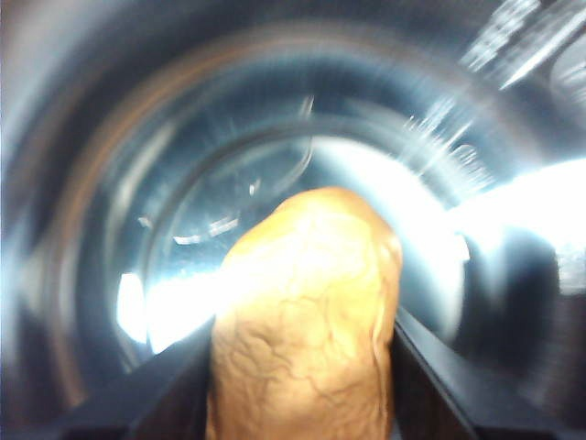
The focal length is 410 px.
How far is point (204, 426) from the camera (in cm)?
10.1
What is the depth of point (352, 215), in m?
0.106
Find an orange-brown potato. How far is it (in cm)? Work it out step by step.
Position in the image: (302, 357)
Endpoints: (224, 310), (393, 320)
Apparent span = √((393 - 224)² + (320 - 310)²) = 169 px
Physical span ≈ 4.2 cm
Distance = focal length × physical span / apparent span = 410 × 4.2 / 169 = 10.2 cm
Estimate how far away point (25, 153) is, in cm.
13.7
